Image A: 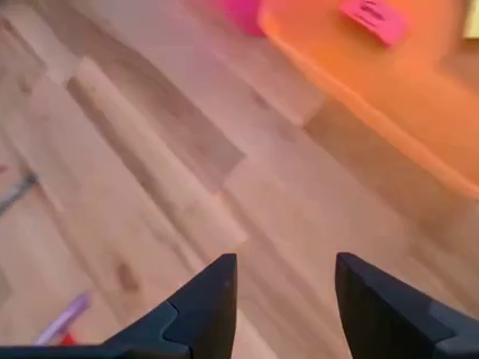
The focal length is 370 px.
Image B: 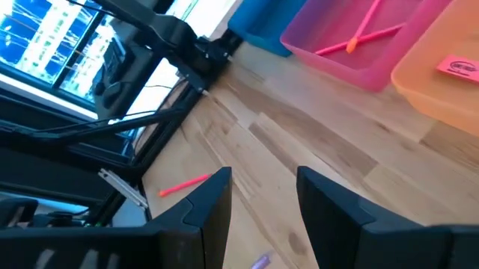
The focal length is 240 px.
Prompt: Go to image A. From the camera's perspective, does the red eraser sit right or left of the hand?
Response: right

